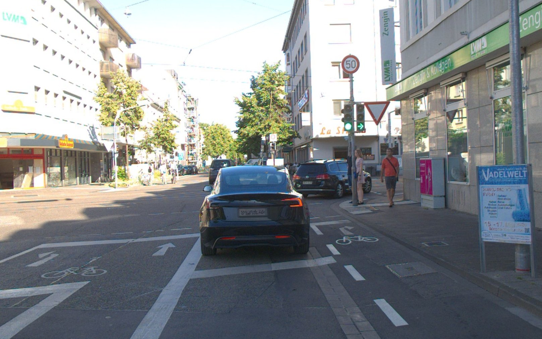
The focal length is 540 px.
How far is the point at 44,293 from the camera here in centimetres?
670

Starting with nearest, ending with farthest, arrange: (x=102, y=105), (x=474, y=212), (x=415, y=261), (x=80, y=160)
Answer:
(x=415, y=261) < (x=474, y=212) < (x=102, y=105) < (x=80, y=160)

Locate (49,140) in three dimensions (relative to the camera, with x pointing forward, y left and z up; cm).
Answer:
(3850, 1574, 194)

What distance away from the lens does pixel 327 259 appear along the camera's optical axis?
28.2 feet

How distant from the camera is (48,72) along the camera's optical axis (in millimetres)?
39030

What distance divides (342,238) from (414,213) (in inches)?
153

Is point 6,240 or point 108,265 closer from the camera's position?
point 108,265

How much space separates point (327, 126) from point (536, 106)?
3647 centimetres

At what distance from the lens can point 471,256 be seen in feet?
25.1

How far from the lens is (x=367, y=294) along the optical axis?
6.42m

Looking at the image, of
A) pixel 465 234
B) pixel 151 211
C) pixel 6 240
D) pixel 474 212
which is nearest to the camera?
pixel 465 234

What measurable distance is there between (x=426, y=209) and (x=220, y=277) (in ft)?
28.5

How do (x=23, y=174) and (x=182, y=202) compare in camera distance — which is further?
(x=23, y=174)

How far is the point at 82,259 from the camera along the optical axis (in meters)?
9.04

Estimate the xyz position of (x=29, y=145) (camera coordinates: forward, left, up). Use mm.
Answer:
(33154, 14806, 1384)

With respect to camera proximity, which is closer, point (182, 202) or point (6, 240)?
point (6, 240)

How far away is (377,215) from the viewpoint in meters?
13.9

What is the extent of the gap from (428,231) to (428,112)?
20.6ft

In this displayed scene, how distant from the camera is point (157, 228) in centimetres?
1329

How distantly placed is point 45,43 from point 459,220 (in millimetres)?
34801

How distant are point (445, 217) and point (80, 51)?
41.3 meters

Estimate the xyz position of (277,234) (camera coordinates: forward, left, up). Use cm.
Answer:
(820, -10, -95)

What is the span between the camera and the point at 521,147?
6.47 metres
